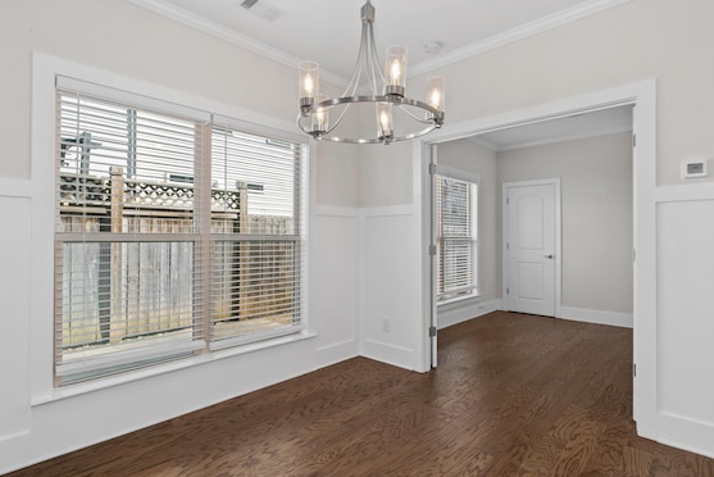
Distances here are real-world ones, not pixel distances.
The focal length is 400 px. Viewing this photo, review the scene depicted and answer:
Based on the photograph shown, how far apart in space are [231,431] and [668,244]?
2.96 meters

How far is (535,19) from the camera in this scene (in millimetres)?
2909

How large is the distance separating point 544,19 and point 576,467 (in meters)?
2.92

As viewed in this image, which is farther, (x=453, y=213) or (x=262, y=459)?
(x=453, y=213)

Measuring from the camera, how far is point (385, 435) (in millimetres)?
2512

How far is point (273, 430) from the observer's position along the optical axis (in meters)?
2.56

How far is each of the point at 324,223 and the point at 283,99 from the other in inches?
46.2

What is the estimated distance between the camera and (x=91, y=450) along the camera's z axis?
7.54 feet

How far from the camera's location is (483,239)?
21.1 ft

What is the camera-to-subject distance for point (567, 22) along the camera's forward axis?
282 centimetres

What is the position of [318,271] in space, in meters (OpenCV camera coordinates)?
(-0.36, 0.31, 3.72)

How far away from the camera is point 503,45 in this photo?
3.15 metres

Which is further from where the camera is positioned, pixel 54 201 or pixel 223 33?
pixel 223 33

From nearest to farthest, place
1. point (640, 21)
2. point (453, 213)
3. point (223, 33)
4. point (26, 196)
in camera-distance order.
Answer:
1. point (26, 196)
2. point (640, 21)
3. point (223, 33)
4. point (453, 213)

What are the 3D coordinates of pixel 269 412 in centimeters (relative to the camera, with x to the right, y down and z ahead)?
(-62, 123, 282)

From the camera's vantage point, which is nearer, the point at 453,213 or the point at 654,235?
the point at 654,235

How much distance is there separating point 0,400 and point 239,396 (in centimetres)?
144

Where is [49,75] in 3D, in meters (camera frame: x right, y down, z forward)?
(-1.74, -0.92, 2.21)

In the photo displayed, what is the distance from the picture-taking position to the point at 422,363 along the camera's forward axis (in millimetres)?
3665

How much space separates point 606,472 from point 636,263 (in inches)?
49.7

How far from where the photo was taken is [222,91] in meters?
3.02

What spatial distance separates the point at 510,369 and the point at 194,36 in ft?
12.7

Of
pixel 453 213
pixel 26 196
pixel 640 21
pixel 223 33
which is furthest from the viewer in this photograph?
pixel 453 213
